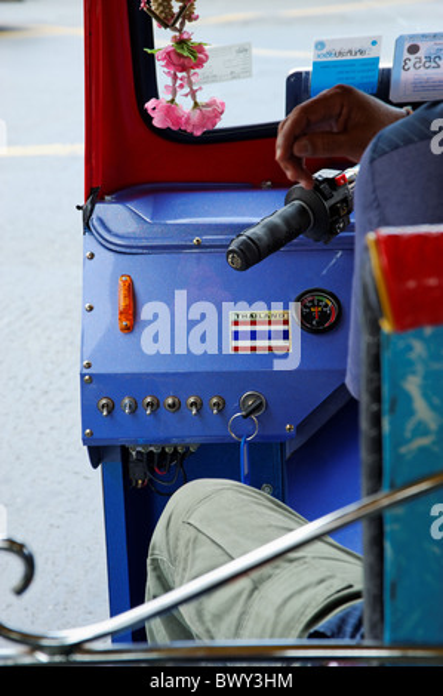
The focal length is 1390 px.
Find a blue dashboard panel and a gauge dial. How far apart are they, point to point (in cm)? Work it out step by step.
Blue dashboard panel: pixel (202, 319), depth ≈ 166.3 cm
Gauge dial: pixel (317, 310), depth ≈ 167.0 cm
Offset across the image ≈ 13.9 cm
Depth offset = 167.0 − 166.3 = 0.7 cm
Straight-line distance = √(offset across the image² + depth offset²) = √(13.9² + 0.7²) = 13.9 cm
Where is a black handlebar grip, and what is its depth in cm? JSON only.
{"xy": [268, 236], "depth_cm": 154.2}
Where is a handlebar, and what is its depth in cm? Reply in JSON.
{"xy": [298, 218], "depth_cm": 157.6}
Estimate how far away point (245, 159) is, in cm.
187.0
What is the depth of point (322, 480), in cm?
180.5
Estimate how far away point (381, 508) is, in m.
0.961
